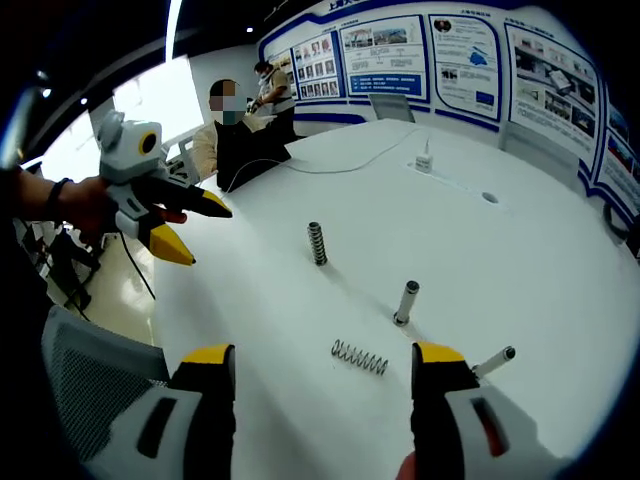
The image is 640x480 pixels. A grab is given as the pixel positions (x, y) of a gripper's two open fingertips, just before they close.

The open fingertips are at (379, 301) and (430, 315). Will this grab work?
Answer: Yes

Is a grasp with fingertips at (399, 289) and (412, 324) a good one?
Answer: Yes

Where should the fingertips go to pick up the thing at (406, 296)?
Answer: [[384, 313], [425, 299]]

